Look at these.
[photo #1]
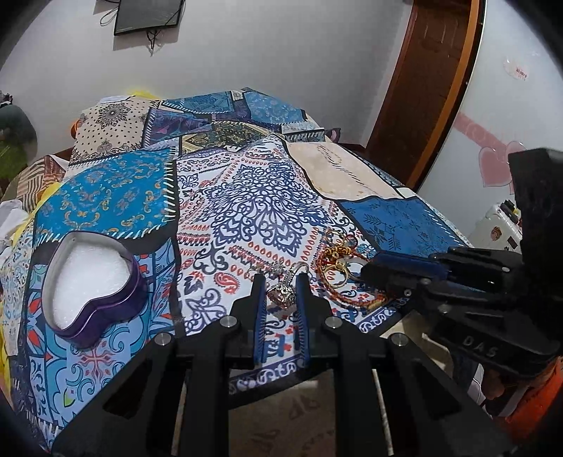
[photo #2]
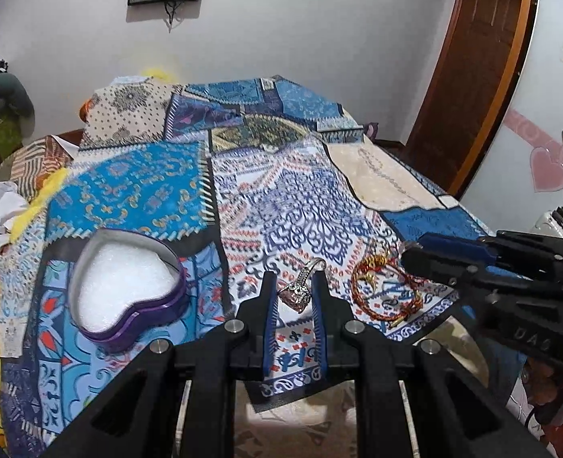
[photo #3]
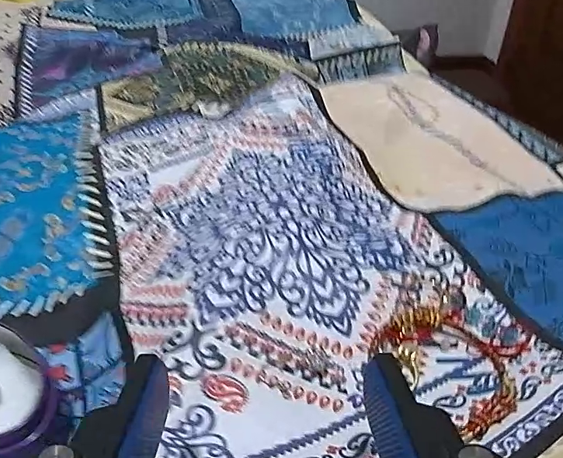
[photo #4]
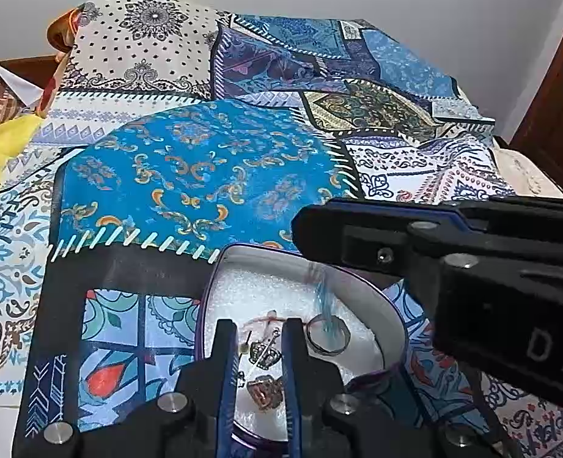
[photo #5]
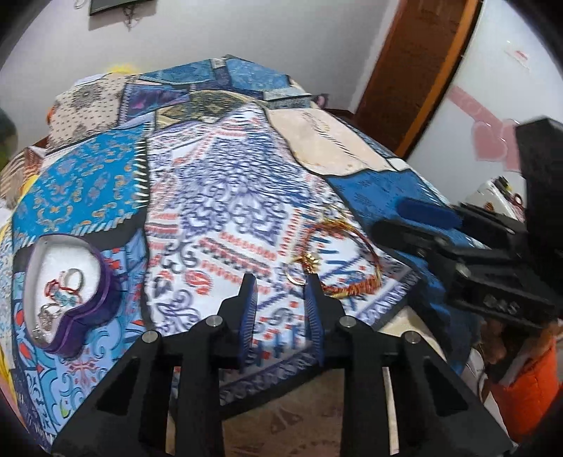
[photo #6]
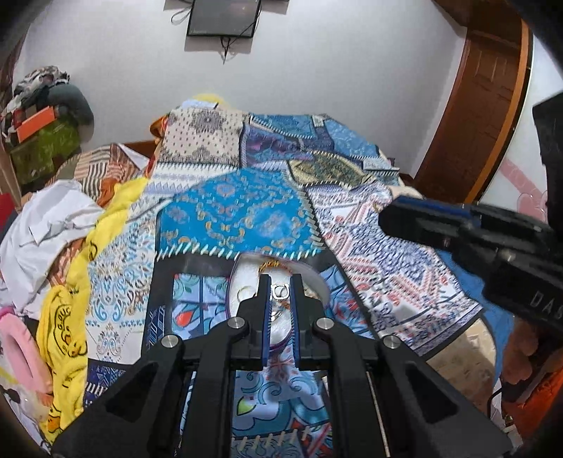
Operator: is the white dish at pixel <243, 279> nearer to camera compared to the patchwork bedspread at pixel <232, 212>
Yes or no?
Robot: Yes
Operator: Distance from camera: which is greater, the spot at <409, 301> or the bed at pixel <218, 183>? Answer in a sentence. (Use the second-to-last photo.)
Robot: The bed at pixel <218, 183> is deeper.
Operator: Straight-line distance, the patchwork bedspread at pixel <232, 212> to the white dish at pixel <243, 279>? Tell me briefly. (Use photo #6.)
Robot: Around 0.13 meters.
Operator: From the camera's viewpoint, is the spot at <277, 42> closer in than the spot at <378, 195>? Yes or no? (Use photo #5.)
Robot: No
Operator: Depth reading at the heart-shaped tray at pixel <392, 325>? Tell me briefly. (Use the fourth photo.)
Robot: Approximately 0.17 meters.
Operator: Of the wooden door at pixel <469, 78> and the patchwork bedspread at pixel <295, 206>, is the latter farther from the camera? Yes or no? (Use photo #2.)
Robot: No
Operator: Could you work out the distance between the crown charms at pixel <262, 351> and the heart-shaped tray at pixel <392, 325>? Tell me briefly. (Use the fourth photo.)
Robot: 0.06 meters or so.
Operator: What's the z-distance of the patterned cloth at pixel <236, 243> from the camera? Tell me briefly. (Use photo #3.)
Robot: Looks like 0.21 meters.
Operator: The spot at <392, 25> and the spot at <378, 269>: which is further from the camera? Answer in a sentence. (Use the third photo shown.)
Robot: It's the spot at <392, 25>.
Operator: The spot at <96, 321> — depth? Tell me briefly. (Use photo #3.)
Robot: 0.22 meters from the camera.
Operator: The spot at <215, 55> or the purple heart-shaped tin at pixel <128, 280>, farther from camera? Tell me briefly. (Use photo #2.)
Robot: The spot at <215, 55>.
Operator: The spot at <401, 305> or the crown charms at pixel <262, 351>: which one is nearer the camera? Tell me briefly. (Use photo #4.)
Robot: Should be the crown charms at pixel <262, 351>.
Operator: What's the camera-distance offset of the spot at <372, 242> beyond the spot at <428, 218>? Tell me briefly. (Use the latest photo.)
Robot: By about 0.18 meters.
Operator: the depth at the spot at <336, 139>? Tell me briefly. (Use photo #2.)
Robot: Close to 0.60 meters.
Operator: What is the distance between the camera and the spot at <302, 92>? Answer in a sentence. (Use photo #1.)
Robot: It's 1.47 meters away.
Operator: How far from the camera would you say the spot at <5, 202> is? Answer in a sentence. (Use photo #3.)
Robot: I'd say 0.28 meters.
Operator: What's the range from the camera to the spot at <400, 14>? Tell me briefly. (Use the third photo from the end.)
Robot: Somewhere near 1.41 meters.
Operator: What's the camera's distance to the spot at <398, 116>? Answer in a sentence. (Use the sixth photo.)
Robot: It's 1.56 meters away.
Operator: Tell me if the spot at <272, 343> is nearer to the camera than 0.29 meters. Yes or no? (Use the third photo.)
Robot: Yes
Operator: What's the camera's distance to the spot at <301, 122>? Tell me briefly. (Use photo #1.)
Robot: Maybe 0.67 meters.
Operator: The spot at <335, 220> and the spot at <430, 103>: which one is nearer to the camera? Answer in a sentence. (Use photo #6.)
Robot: The spot at <335, 220> is closest.
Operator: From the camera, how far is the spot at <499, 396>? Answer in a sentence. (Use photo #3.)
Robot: Its depth is about 0.16 meters.
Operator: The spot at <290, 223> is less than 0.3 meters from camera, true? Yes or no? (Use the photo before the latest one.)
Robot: Yes
